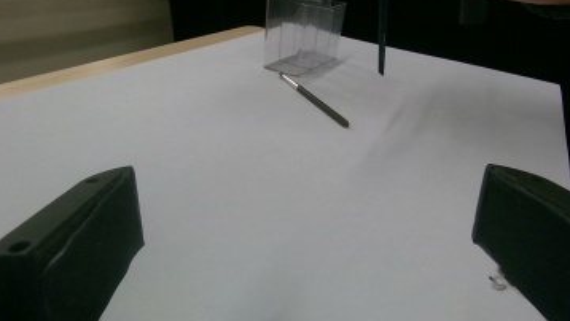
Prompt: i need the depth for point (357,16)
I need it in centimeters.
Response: 108.3 centimetres

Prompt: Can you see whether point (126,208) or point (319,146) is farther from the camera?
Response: Point (319,146)

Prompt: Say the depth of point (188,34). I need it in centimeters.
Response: 143.2 centimetres

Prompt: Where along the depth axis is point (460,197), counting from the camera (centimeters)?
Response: 28.2 centimetres

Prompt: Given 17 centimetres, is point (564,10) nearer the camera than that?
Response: No

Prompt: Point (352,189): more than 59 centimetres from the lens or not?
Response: No

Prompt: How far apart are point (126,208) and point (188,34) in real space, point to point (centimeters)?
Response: 150.2 centimetres

